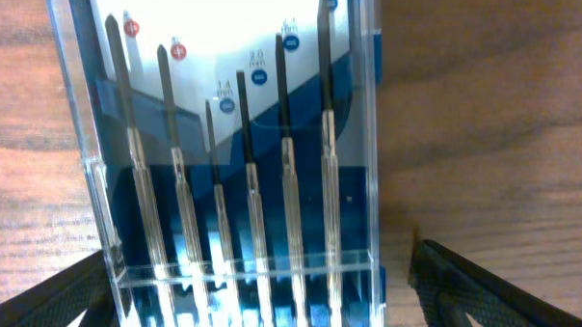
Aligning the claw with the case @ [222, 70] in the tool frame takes 1.2 centimeters left and 5.7 centimeters up.
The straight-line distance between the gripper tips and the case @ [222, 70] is 5.9 centimeters.
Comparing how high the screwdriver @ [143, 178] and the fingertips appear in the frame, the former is higher.
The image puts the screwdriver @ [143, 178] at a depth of 8.0 centimeters.
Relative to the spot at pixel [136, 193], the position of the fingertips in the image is lower.
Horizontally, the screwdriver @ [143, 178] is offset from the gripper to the left.
